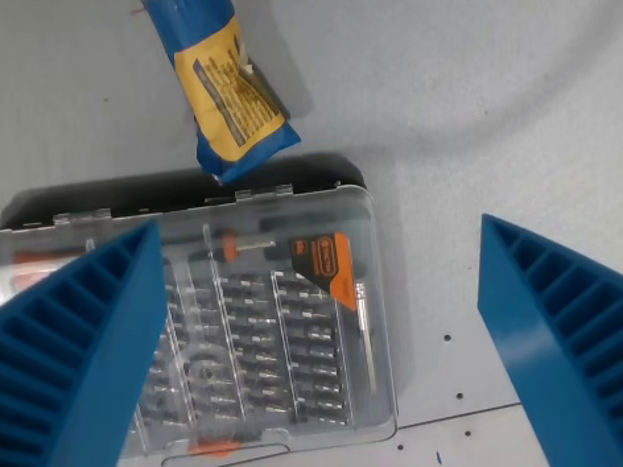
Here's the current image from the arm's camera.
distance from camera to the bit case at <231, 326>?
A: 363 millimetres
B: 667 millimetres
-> A: 363 millimetres
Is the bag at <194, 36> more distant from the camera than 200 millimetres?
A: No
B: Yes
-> B: Yes
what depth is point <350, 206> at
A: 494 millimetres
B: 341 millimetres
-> B: 341 millimetres
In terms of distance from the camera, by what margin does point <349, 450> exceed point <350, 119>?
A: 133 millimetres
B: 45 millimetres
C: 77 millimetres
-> C: 77 millimetres
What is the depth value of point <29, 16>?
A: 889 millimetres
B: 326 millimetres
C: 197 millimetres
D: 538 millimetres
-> B: 326 millimetres
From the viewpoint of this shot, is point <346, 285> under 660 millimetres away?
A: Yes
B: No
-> A: Yes
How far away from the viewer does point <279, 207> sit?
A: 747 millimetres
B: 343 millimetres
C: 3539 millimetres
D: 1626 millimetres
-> B: 343 millimetres
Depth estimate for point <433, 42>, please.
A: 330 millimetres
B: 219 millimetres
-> A: 330 millimetres
